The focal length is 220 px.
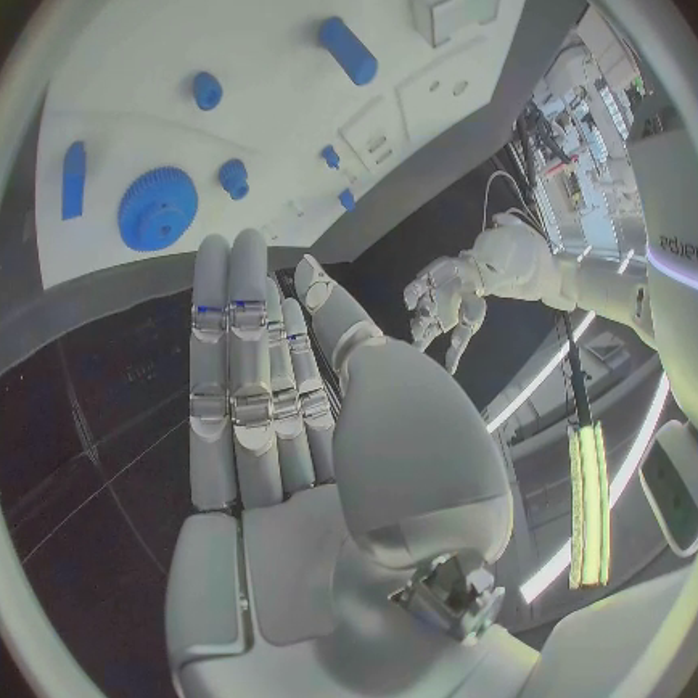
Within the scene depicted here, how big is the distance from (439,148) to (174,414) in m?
0.879

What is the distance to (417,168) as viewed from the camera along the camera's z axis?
35.8 centimetres

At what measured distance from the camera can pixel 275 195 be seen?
0.211 meters

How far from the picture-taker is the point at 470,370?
1227 millimetres

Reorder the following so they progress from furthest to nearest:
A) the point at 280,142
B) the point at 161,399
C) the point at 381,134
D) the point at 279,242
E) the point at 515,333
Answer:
the point at 515,333 > the point at 161,399 > the point at 279,242 > the point at 381,134 > the point at 280,142

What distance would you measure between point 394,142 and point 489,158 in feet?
2.067

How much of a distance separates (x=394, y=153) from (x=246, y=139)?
8.63 inches

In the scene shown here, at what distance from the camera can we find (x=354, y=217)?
0.433 metres

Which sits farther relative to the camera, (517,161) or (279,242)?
(517,161)

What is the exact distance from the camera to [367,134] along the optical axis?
0.627 ft

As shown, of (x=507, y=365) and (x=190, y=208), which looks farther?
(x=507, y=365)

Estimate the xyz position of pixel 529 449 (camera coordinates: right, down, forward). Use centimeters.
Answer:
(246.6, 109.5, 220.6)

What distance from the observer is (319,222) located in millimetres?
350

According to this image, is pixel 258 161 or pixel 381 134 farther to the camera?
pixel 381 134

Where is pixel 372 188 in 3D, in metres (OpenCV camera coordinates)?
(0.041, -0.230, 0.347)

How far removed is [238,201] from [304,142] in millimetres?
78

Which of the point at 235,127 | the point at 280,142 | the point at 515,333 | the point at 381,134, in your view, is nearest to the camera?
the point at 235,127

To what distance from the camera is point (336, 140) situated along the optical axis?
0.187 meters

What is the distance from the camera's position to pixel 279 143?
0.485ft

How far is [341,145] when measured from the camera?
0.199 metres

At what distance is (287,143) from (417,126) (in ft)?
0.591

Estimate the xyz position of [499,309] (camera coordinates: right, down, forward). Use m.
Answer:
(0.947, -0.203, 1.161)

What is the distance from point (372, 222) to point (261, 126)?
45.6 cm
